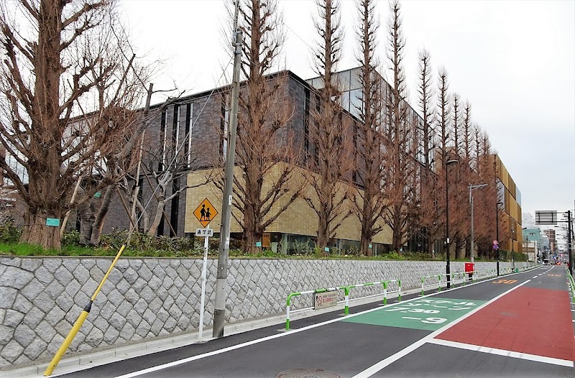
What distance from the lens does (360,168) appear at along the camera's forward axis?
29.5 meters

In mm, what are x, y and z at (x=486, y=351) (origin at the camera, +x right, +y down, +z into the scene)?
(4304, 3513, 8977)

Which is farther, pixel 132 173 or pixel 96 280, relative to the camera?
pixel 132 173

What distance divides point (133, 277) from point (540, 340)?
398 inches

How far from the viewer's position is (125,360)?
7.82m

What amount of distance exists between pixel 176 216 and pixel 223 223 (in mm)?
23009

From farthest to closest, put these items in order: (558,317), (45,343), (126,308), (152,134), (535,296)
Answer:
1. (152,134)
2. (535,296)
3. (558,317)
4. (126,308)
5. (45,343)

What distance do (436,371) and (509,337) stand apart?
4.74m

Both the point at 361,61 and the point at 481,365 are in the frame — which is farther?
the point at 361,61

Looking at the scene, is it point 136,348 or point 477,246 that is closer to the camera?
point 136,348

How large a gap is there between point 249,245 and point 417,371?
1061 centimetres

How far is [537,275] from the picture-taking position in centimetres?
5228

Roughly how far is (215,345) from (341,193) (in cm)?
2263

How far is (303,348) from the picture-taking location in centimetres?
901

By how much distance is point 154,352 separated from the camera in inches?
336

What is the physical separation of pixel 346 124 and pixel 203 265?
14.0 metres

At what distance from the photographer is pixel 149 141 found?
2367cm

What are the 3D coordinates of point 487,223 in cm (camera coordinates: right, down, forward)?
(2740, 467, 5694)

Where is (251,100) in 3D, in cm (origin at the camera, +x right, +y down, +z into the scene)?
(-147, -366, 1714)

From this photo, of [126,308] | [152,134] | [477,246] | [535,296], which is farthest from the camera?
[477,246]

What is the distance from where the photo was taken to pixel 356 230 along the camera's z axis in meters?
35.4

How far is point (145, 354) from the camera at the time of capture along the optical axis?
27.3 ft

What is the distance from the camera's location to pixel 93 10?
396 inches
